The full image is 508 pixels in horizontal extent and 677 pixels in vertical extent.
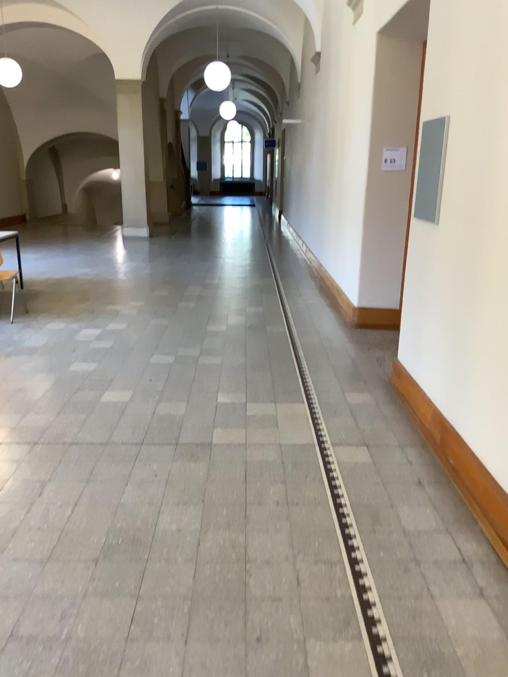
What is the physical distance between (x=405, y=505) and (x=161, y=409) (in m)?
1.70

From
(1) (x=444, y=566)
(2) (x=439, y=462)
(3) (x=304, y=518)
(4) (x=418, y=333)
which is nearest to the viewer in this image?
(1) (x=444, y=566)

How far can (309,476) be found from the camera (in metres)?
2.93

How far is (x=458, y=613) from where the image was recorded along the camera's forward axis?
6.70 feet

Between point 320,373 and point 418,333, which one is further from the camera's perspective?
point 320,373

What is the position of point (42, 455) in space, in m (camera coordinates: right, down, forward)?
(-1.17, 0.69, 3.11)

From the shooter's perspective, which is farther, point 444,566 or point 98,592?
point 444,566

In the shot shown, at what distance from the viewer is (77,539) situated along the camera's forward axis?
2398 mm

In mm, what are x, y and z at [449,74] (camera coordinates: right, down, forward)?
(1094, -1429, 3123)

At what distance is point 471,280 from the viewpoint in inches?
110

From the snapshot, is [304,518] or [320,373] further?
[320,373]

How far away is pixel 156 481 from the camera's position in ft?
9.37

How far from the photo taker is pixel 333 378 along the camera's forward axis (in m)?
4.26

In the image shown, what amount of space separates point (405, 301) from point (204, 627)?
2.61m

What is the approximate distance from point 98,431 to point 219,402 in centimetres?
84

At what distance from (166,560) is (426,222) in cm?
245

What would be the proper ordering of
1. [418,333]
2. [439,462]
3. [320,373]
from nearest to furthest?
1. [439,462]
2. [418,333]
3. [320,373]

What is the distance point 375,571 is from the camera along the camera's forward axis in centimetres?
223

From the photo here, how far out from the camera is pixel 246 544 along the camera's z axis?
7.87 ft

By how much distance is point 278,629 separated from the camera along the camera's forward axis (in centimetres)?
193

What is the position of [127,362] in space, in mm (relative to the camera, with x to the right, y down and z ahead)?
(-1010, 251, 4508)

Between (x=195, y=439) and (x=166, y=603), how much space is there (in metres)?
1.31

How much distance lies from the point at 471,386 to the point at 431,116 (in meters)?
1.69
